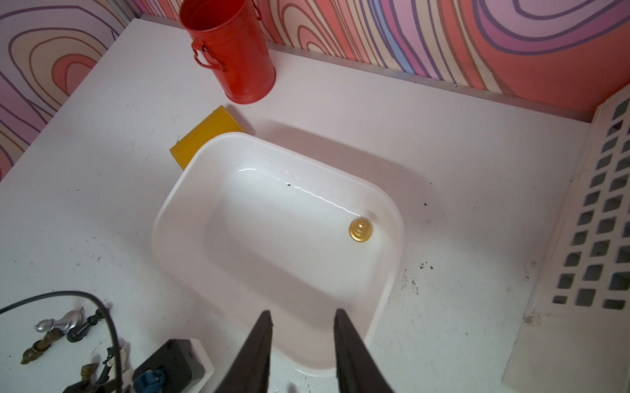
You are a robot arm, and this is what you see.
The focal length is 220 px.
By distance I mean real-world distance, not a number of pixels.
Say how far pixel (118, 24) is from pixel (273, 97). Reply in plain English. Straight line: 19.6 inches.
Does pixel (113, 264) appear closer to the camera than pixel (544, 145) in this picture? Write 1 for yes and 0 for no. 0
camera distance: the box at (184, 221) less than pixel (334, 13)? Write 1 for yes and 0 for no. 1
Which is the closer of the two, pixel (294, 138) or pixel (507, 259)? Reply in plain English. Pixel (507, 259) is nearer.
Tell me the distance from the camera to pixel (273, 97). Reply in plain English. 14.4 inches or so.
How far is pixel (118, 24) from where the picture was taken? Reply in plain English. The depth is 21.1 inches.
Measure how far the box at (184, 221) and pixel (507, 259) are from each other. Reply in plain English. That's roughly 14.8 inches.
